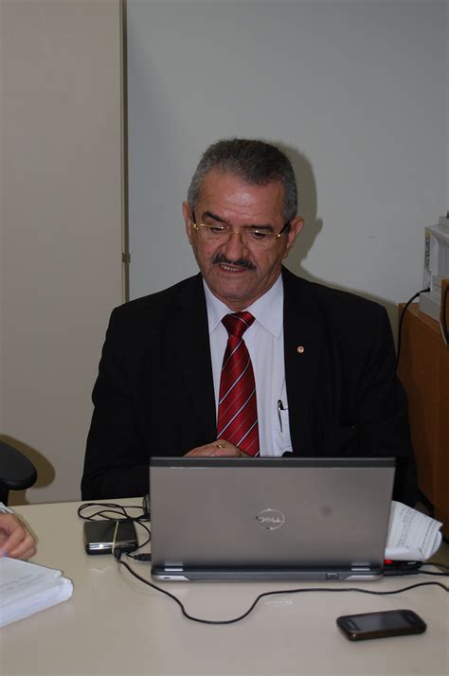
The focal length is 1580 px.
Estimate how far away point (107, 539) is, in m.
2.503
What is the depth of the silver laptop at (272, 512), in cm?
229.9
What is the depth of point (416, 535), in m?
2.422
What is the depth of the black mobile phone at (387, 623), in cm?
224.9
